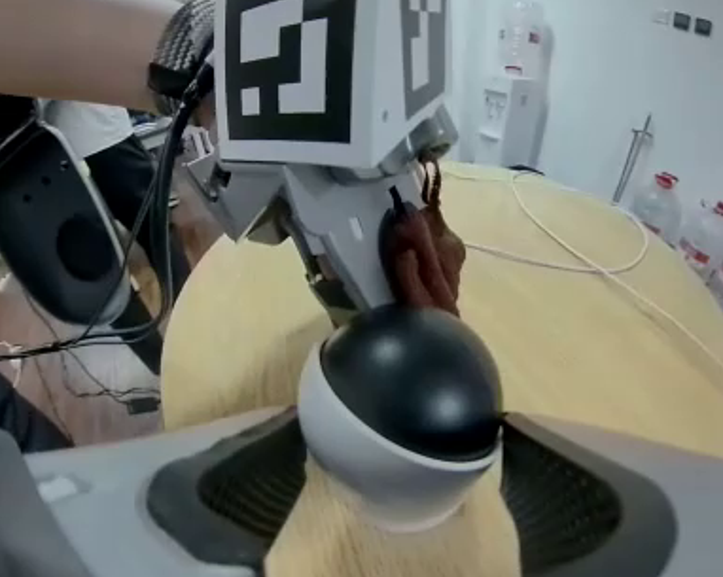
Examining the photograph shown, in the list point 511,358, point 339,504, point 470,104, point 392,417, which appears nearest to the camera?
point 392,417

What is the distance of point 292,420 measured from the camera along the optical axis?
8.6cm

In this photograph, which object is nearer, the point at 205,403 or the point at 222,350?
the point at 205,403

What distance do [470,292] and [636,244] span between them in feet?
0.831

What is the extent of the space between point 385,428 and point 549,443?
0.042 metres

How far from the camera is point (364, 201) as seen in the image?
4.12 inches

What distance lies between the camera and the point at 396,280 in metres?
0.120

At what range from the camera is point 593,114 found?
1.088 metres

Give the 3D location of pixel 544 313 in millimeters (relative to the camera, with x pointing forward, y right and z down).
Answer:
(211, 152, 22)

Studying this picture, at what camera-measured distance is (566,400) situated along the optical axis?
6.14 inches

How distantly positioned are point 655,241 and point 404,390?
1.411 ft

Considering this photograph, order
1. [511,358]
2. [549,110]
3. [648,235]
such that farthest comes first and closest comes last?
[549,110], [648,235], [511,358]

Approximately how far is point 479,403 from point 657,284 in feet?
1.020

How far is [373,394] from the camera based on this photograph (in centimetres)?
7.4

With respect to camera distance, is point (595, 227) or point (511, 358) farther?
point (595, 227)

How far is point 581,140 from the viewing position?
121.3 cm

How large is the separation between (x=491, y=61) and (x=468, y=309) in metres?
1.847

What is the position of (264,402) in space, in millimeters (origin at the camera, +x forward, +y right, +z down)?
(191, -68, 79)

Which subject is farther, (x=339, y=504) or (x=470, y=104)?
(x=470, y=104)

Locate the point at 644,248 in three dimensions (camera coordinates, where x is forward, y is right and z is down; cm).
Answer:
(25.4, 34.8, -4.6)

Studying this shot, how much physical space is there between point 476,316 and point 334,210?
16.5 centimetres

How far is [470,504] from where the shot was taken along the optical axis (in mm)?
129

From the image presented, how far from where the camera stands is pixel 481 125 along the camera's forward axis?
1497mm
